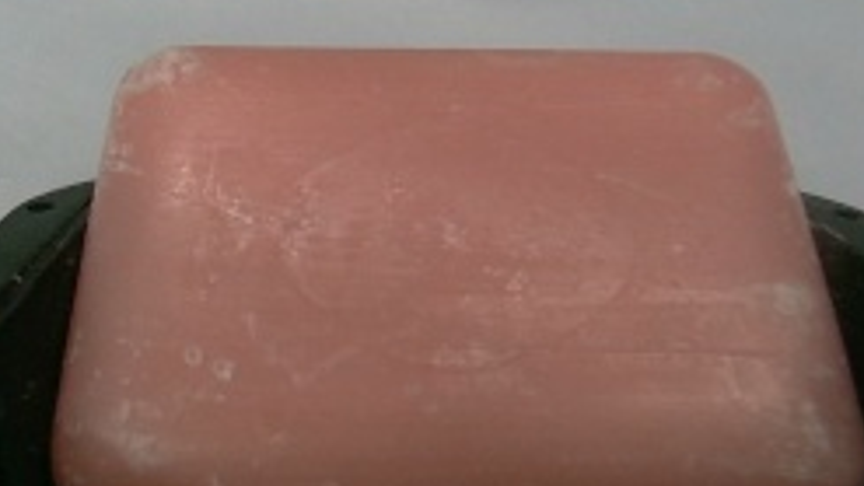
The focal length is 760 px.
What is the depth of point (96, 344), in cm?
6.8
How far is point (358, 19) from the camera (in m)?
0.126
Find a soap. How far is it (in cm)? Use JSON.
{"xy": [456, 319], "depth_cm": 6.7}
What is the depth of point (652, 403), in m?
0.063
